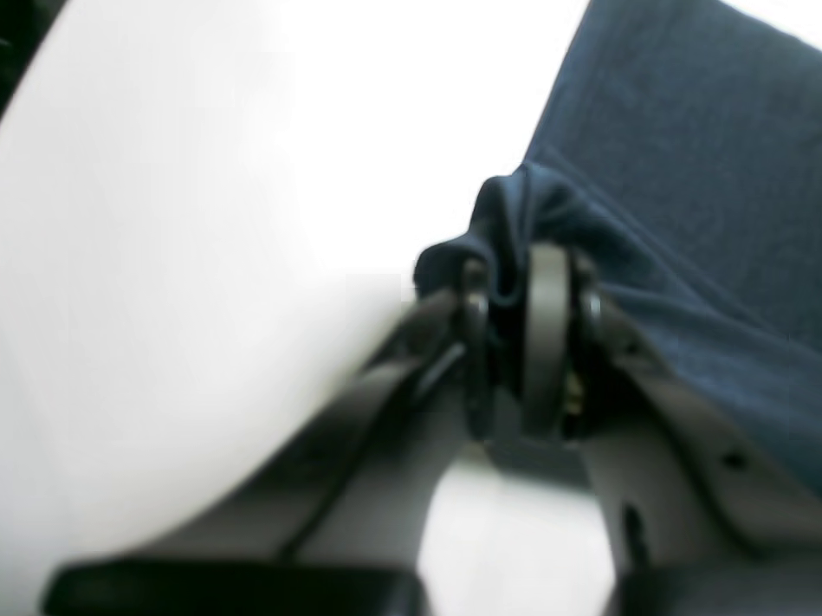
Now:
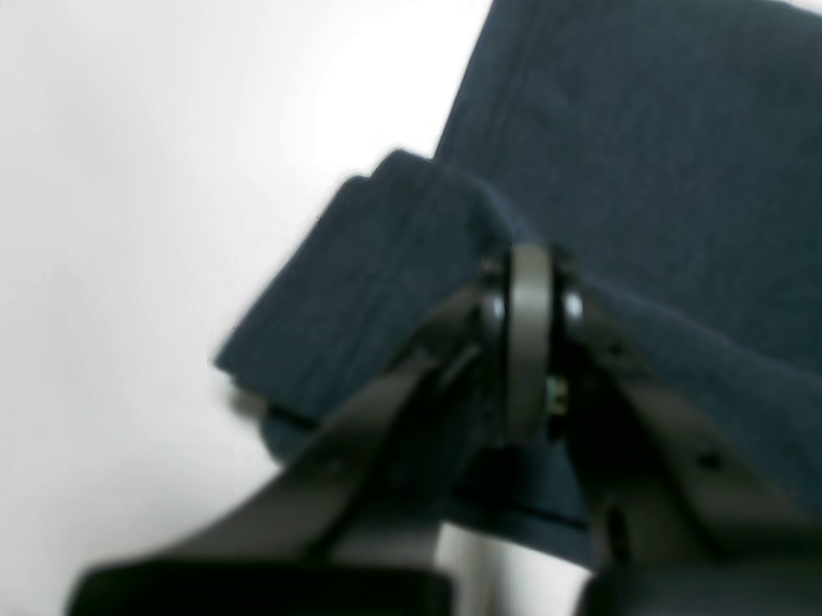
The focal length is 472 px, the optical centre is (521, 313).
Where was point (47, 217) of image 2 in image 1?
[219, 137]
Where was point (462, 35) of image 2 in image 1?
[564, 35]
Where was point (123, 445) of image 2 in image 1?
[285, 332]
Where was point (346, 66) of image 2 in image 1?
[473, 46]
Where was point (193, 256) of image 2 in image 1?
[346, 185]
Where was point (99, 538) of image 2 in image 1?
[264, 404]
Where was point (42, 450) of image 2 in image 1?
[214, 332]
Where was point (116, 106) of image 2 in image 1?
[280, 51]
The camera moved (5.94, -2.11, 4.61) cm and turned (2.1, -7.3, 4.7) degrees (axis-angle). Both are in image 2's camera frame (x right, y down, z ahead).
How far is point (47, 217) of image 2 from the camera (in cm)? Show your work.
Same point in image 1: (219, 137)
Lens distortion: too large to triangulate
Depth by eye ≈ 15.6 cm
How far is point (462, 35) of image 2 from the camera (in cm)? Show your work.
Same point in image 1: (564, 35)
Lens distortion: small
Without the rotation = (564, 35) rotated by (-2.1, 7.3, -4.7) degrees = (602, 48)
Parallax in x = 602 − 462 = 140 px
Pixels from centre = 602 − 521 = 81 px
Depth = (focal length × move right − pixels from centre × move ahead) ÷ parallax = (472 × 5.94 − 81 × 4.61) ÷ 140 = (2803.68 − 373.41) ÷ 140 = 2430.27 ÷ 140 = 17.4 cm
